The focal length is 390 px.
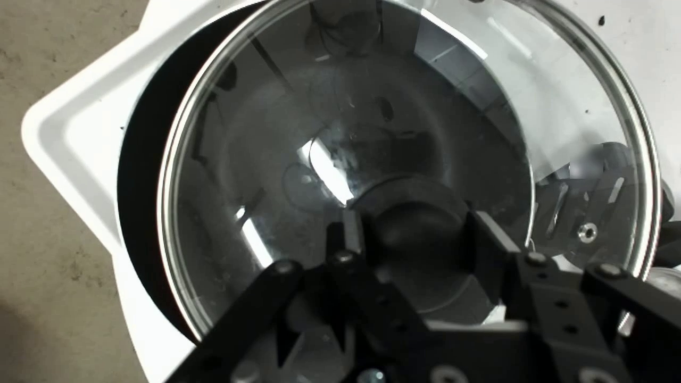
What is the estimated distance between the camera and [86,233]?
1.278 meters

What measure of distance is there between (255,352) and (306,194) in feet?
0.435

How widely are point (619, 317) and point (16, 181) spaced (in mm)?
1568

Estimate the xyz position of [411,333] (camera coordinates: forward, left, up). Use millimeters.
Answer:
(86, -15, -31)

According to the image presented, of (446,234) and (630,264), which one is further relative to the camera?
(630,264)

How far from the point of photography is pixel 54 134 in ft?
1.131

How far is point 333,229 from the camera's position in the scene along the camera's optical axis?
15.1 centimetres

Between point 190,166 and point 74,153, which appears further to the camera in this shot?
point 74,153

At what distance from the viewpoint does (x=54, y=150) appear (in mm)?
347

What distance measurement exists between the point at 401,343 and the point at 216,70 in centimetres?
17.3

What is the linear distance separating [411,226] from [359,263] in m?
0.039

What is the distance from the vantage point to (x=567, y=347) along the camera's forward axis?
8.1 cm

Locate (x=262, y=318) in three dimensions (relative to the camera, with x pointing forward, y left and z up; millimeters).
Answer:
(95, 19, -31)

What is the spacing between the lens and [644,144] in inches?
7.59

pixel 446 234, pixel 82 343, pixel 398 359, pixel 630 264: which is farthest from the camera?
pixel 82 343

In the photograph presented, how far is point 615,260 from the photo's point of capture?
203 millimetres

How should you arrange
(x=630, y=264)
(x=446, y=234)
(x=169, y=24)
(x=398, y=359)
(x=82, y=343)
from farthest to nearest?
(x=82, y=343) → (x=169, y=24) → (x=630, y=264) → (x=446, y=234) → (x=398, y=359)

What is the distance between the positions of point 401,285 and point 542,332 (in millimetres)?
69

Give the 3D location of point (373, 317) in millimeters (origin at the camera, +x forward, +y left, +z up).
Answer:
(91, -8, -29)

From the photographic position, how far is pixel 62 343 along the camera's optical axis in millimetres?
1399

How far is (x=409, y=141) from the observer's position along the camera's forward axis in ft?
0.698

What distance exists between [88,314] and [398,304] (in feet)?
5.277

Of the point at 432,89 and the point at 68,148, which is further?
the point at 68,148
